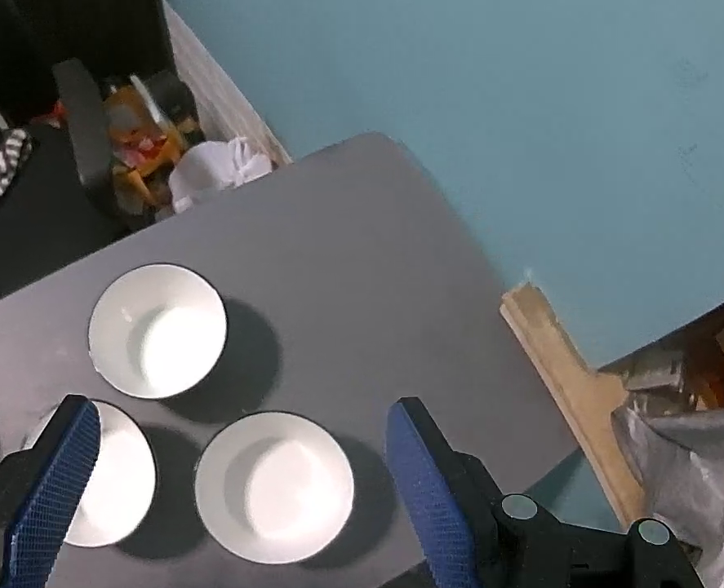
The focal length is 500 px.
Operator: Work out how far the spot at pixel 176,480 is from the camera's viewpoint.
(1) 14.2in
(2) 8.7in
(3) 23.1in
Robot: 1
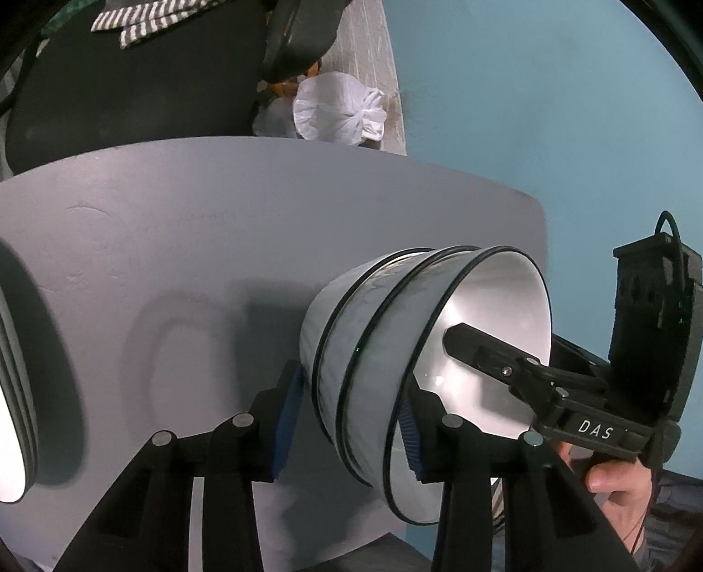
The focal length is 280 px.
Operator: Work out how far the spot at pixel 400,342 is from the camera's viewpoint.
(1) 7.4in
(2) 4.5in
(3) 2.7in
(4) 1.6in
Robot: 3
